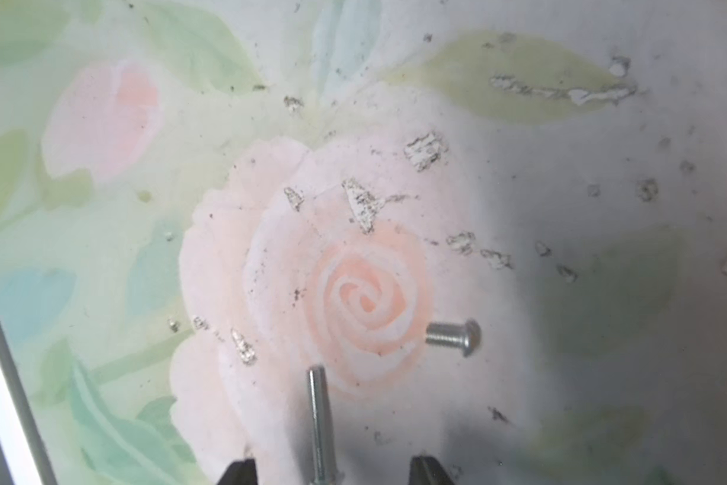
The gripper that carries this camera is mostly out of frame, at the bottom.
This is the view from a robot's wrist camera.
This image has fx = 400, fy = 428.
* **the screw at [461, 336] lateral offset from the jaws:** Right 4.0 centimetres.
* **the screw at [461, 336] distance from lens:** 11.9 centimetres.
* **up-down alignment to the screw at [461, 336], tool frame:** Up 1.3 centimetres.
